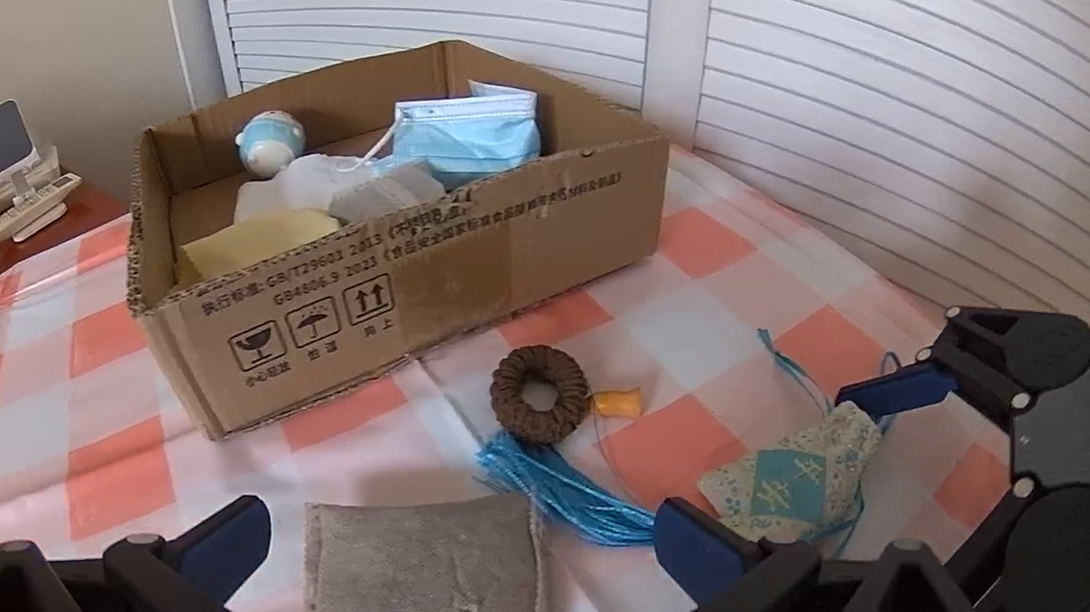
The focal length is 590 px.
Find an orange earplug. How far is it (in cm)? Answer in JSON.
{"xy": [619, 401], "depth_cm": 24.0}
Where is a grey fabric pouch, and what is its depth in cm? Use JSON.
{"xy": [420, 578], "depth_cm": 18.3}
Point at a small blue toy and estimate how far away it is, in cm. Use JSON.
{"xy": [268, 141], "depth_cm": 35.9}
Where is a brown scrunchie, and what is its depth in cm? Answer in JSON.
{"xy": [539, 392], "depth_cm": 25.6}
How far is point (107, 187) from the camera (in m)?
0.839
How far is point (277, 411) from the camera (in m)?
0.248
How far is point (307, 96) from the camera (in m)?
0.399
